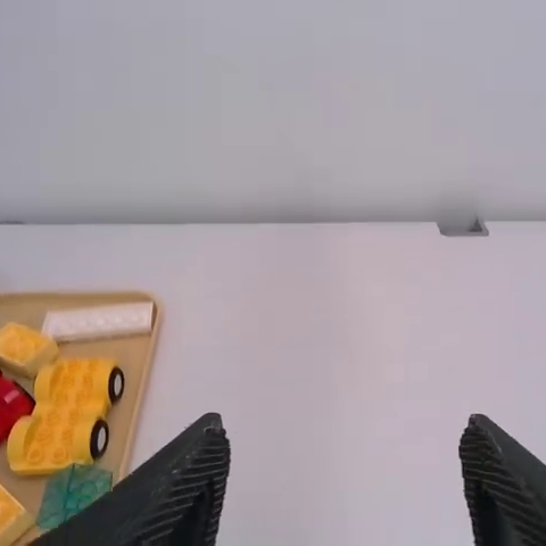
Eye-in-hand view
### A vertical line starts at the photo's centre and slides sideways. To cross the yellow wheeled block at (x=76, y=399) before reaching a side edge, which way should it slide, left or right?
left

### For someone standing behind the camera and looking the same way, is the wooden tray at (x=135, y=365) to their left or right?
left

